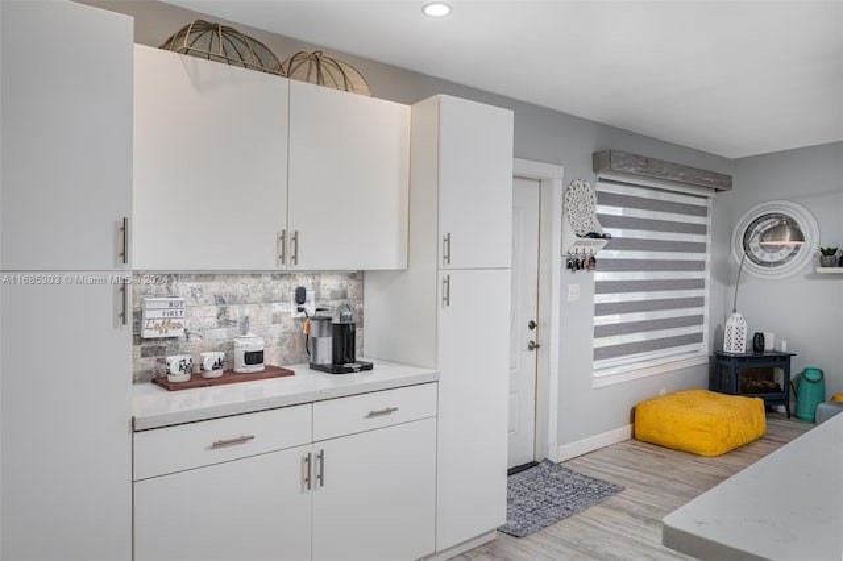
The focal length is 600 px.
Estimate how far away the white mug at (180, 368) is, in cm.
244.1
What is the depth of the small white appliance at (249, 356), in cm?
265.2
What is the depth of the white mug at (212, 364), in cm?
254.5
